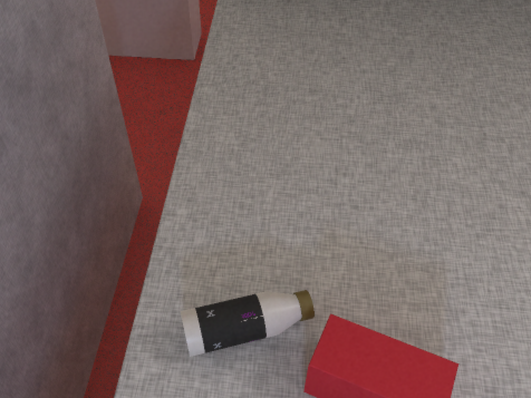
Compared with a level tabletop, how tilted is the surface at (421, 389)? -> approx. 0°
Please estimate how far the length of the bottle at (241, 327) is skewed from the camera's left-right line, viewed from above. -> approx. 16°
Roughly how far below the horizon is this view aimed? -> approx. 49°
